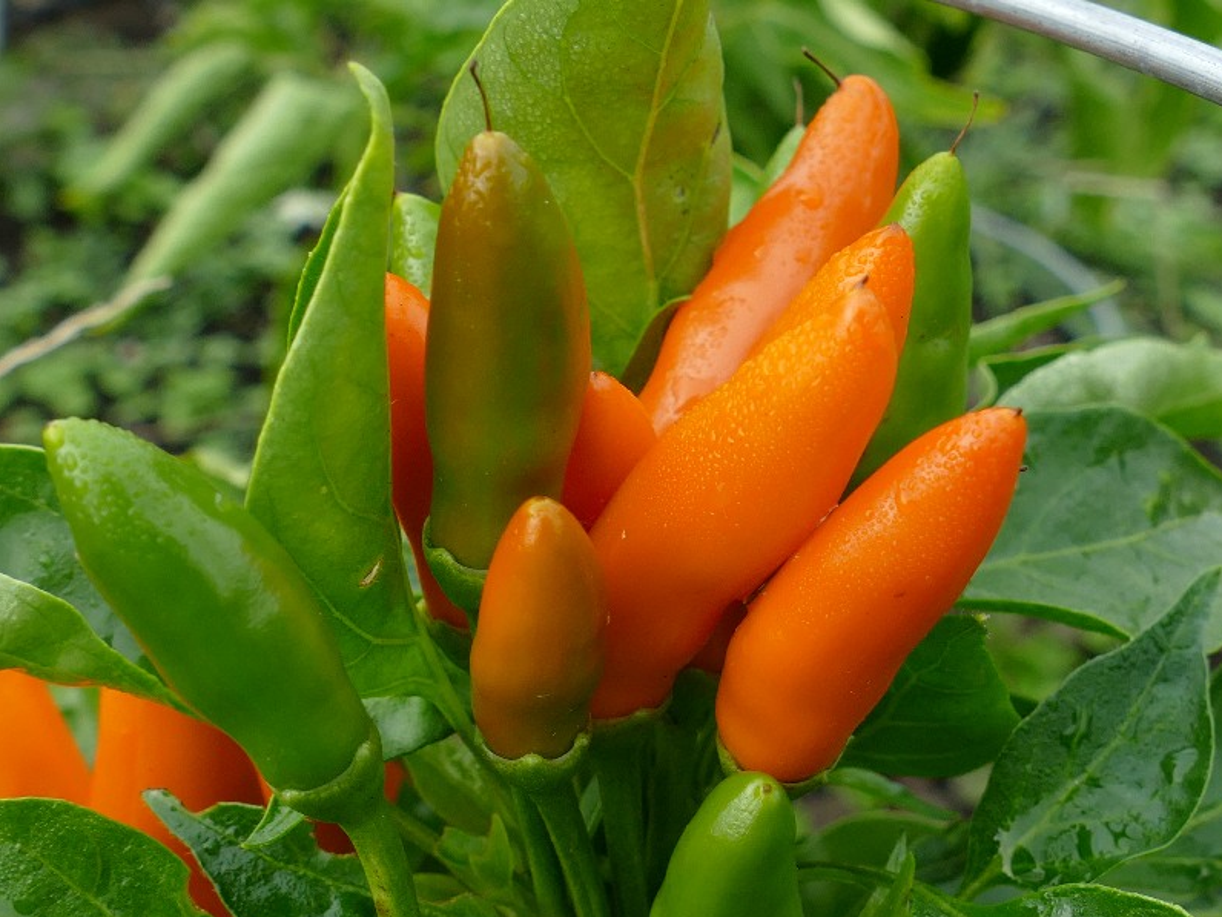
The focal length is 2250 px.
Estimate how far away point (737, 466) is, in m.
0.241
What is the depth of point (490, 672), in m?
0.247
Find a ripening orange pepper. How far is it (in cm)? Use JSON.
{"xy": [734, 492], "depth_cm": 24.2}
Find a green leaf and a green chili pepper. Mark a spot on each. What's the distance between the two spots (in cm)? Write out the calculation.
Green leaf: at (343, 446), depth ≈ 24.0 cm
Green chili pepper: at (501, 352), depth ≈ 23.8 cm
Offset in the image plane ≈ 1.9 cm
Depth offset = 24.0 − 23.8 = 0.2 cm
Total distance = √(offset in the image plane² + depth offset²) = √(1.9² + 0.2²) = 1.9 cm
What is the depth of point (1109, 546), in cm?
31.8
